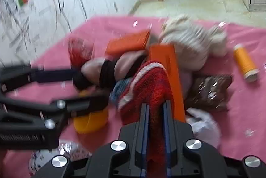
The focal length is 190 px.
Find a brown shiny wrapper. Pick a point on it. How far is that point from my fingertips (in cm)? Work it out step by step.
Where the fingertips would meet: pixel (156, 114), depth ≈ 12.9 cm
Brown shiny wrapper: pixel (211, 92), depth ≈ 18.6 cm
Ahead = object depth - fingertip depth = 18.6 - 12.9 = 5.7 cm
Right of the fingertips ≈ 5.7 cm
Down from the fingertips ≈ -0.5 cm
Total distance = √(ahead² + right² + down²) = √(5.7² + 5.7² + (-0.5)²) = 8.1 cm
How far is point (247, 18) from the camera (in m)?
1.82
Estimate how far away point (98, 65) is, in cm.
22.3
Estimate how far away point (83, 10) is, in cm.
148.7
